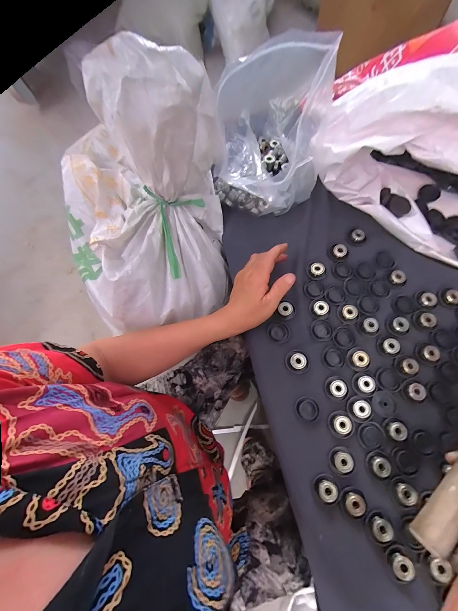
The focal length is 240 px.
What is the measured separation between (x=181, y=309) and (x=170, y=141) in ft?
0.76

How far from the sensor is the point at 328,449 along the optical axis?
0.32m

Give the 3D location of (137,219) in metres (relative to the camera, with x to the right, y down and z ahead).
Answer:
(-0.142, -0.133, 0.373)

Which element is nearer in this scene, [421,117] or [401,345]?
[421,117]

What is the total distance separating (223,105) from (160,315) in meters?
0.33

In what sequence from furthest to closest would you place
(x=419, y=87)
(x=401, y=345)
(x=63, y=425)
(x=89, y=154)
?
(x=89, y=154) > (x=401, y=345) > (x=419, y=87) > (x=63, y=425)

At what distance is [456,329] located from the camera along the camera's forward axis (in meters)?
0.36

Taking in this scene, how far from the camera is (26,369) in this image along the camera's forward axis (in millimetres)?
255

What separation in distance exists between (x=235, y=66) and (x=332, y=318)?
14.26 inches

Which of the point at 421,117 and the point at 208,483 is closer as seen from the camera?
the point at 421,117

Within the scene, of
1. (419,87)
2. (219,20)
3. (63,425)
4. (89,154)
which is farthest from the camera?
(219,20)

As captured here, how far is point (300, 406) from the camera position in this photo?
13.41 inches

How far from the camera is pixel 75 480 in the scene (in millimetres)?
185

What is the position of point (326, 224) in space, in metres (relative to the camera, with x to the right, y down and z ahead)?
(0.170, -0.142, 0.423)

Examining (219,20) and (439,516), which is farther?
(219,20)

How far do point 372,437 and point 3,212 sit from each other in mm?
1535

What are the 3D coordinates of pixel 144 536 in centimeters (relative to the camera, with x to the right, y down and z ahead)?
(-7.0, 19.1, 20.1)

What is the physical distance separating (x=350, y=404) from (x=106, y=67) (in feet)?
1.70

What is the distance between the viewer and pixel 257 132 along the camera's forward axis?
481 millimetres

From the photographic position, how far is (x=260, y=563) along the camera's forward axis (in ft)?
1.15

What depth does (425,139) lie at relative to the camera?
0.936ft

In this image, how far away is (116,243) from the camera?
1.212 ft

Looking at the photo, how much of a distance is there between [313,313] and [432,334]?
0.18m
